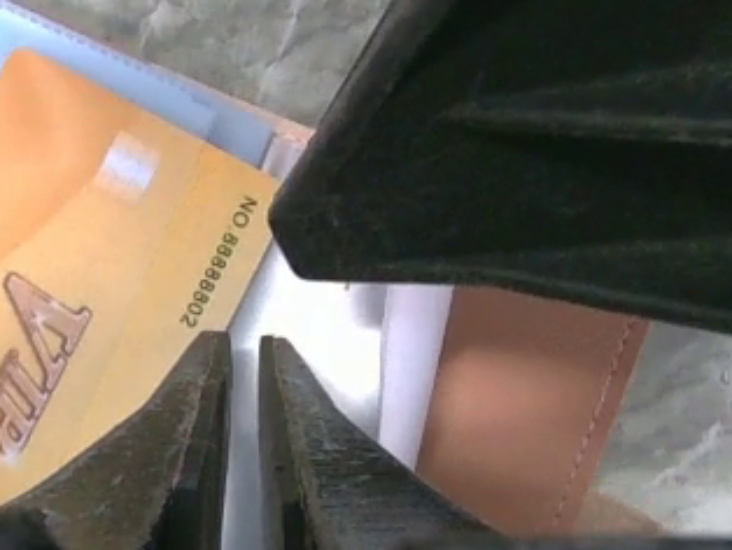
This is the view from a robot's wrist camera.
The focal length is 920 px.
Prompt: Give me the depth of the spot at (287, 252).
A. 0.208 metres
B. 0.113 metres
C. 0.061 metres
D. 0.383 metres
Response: B.

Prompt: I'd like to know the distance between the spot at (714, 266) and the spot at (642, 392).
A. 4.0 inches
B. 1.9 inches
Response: A.

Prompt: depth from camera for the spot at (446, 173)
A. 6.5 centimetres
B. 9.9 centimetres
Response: B.

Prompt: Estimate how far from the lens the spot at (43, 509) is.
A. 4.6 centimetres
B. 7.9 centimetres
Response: B.

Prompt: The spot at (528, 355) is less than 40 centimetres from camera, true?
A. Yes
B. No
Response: A.

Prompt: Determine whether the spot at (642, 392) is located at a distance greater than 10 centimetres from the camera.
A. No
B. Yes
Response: B.

